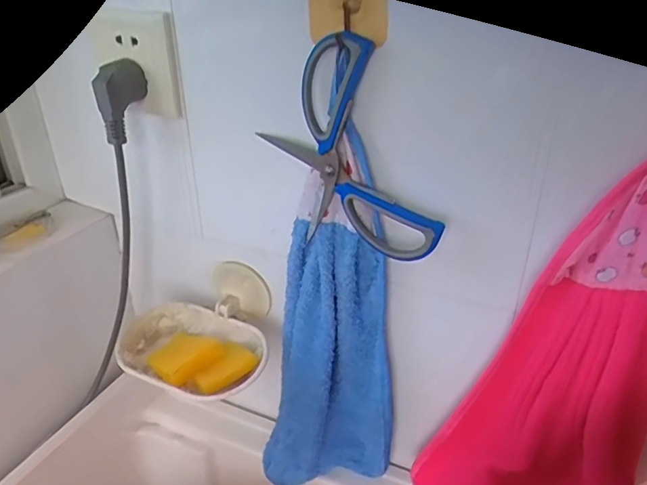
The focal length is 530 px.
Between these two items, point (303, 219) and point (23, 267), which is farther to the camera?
point (23, 267)

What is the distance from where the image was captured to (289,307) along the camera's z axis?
0.48 m

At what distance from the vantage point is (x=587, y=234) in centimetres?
35.2

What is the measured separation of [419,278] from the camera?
432 mm

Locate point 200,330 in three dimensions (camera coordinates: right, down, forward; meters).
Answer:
(-0.122, 0.088, 0.525)

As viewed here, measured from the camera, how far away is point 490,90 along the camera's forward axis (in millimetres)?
285

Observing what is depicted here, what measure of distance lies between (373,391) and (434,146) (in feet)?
0.75

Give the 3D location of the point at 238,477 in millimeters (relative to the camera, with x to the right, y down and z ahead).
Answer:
(-99, 272, 608)

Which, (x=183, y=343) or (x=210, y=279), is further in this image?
(x=210, y=279)

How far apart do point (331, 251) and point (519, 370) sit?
0.18m

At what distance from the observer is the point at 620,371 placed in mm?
386

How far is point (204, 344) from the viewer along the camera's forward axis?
480 millimetres

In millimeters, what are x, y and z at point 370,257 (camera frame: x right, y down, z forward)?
(40, 13, 440)

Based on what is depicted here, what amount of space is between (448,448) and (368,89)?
0.33 m

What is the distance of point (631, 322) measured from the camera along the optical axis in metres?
0.36

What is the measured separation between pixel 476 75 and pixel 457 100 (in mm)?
53

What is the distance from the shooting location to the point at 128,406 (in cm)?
62.0

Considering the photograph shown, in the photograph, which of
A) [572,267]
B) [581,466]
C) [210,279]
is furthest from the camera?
[210,279]

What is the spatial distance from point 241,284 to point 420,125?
234 millimetres

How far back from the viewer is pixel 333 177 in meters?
0.41

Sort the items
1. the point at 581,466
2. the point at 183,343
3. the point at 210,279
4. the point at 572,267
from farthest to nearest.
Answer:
the point at 210,279 > the point at 183,343 > the point at 581,466 > the point at 572,267

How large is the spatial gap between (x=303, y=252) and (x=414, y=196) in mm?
142

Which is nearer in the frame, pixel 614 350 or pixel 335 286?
pixel 614 350
